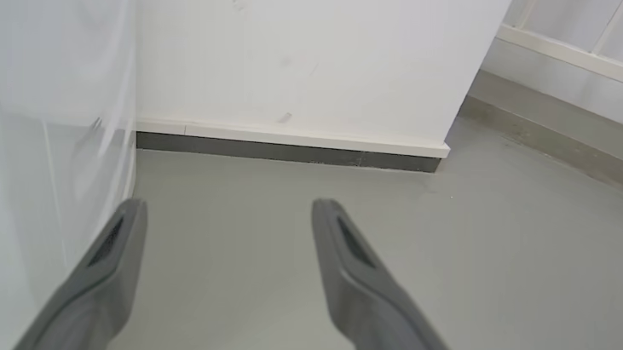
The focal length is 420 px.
1. For this image, is the camera closer to the point at (187, 127) or not, when compared with the point at (523, 46)?
yes
2. how far away is the point at (135, 60) from the camera in this shot
0.710 m
3. I'd like to know the distance between the point at (545, 326) and the point at (523, 46).
0.961 m
4. what is distance between the point at (591, 33) and the point at (615, 147)
0.361 m
5. Does the point at (545, 326) sit beyond the 1 m mark from the camera?
no
6. what is distance of the point at (615, 147) to the camera
1.247 m
7. what is distance of the point at (122, 156) to the camera
0.618 m
